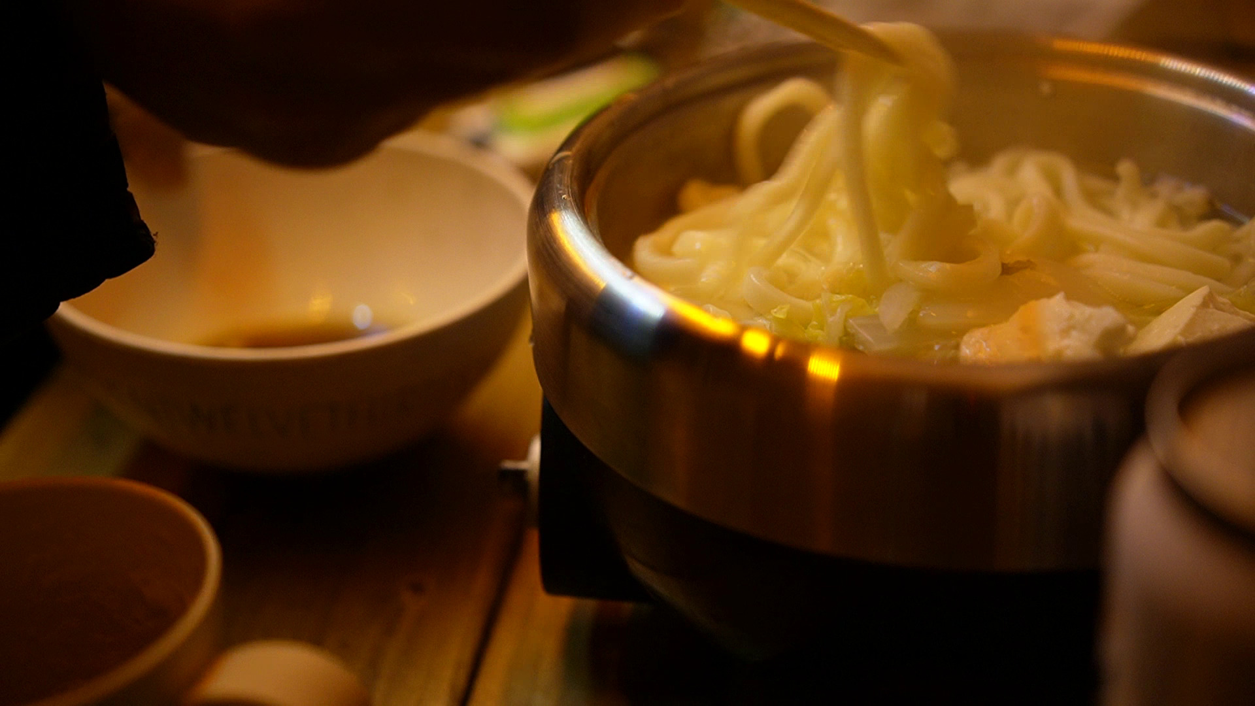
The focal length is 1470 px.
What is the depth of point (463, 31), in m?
0.390
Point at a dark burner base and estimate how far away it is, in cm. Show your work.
Position in the image: (808, 605)
Endpoints: (541, 537), (1095, 676)
Apparent size = √((1095 - 541)² + (676 - 537)²) = 571 px
Actual size ≈ 16.1 cm
Depth = focal length × actual size / apparent size = 1470 × 16.1 / 571 = 41.4 cm
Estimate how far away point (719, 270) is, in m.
0.495
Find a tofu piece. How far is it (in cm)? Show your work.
Position in the image: (1050, 335)
Endpoints: (959, 344), (1132, 325)
Apparent size = √((1132 - 959)² + (344 - 325)²) = 174 px
Actual size ≈ 4.8 cm
Depth = focal length × actual size / apparent size = 1470 × 4.8 / 174 = 40.6 cm
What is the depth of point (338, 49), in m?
0.389
